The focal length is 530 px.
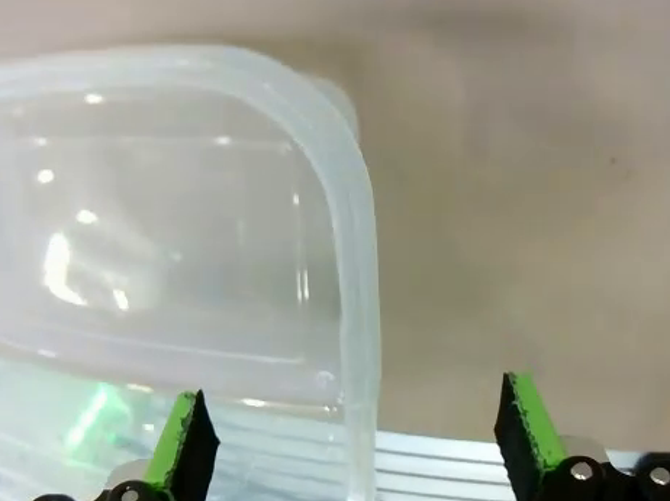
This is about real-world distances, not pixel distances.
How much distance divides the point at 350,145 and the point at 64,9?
5.78 inches

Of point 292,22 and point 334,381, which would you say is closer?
point 292,22

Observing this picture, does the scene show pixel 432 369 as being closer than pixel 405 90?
No

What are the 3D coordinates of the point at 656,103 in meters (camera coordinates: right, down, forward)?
(0.121, -0.057, 0.169)

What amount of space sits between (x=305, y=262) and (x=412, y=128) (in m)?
0.077

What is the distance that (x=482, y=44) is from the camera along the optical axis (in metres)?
0.176

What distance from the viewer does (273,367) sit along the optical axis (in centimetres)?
26.6

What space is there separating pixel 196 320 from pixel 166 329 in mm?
22

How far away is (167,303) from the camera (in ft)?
0.860

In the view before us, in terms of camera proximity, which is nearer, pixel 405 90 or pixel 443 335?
pixel 405 90

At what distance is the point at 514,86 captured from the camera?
0.180 meters

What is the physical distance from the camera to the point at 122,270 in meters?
0.259

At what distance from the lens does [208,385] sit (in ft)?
0.929

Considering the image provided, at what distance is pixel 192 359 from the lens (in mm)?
277

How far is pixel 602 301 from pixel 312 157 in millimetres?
139

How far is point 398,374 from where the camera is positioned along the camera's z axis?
25.0 centimetres

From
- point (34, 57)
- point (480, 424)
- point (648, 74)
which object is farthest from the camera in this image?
point (480, 424)

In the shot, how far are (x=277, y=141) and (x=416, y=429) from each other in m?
0.163

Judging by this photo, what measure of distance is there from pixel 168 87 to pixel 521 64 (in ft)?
0.466

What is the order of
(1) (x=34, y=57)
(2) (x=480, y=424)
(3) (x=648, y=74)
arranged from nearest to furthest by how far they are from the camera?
(3) (x=648, y=74), (1) (x=34, y=57), (2) (x=480, y=424)

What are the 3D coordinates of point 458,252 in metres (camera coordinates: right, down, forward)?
(0.052, 0.001, 0.215)

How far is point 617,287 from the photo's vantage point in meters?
0.205

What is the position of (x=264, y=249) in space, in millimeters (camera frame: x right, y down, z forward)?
(-32, 0, 235)
